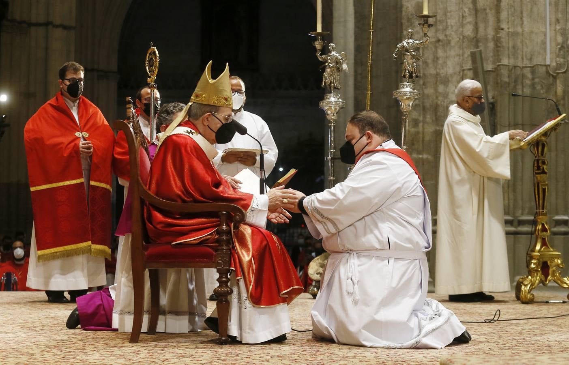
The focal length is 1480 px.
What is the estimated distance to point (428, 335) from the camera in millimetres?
7211

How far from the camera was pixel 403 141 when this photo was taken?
443 inches

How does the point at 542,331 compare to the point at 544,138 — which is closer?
the point at 542,331

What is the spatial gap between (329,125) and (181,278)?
401cm

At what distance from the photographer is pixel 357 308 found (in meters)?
7.37

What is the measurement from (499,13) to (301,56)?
25.9 metres

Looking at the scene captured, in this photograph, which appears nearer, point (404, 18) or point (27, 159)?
point (27, 159)

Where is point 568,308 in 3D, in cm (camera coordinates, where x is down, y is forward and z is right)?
(97, 1142, 220)

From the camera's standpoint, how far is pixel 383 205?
7.64m

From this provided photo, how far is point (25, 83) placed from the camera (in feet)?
89.7

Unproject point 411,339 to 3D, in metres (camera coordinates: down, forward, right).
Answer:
(0.77, 7.27, 0.62)

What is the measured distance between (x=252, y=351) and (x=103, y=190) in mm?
5844

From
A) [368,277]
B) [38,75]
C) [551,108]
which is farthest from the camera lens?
[38,75]

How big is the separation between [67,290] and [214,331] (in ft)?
14.5

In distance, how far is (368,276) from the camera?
7.50 metres

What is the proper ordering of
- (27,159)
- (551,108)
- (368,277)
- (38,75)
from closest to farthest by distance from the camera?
(368,277) < (27,159) < (551,108) < (38,75)

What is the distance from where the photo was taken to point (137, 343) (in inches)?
289

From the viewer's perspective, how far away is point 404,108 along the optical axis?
11.4m

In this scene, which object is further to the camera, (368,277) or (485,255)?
(485,255)

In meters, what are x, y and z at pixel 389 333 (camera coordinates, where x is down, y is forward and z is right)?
(0.74, 7.27, 0.52)

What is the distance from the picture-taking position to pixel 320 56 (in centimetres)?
1180

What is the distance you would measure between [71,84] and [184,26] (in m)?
29.4

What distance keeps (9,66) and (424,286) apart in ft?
68.8
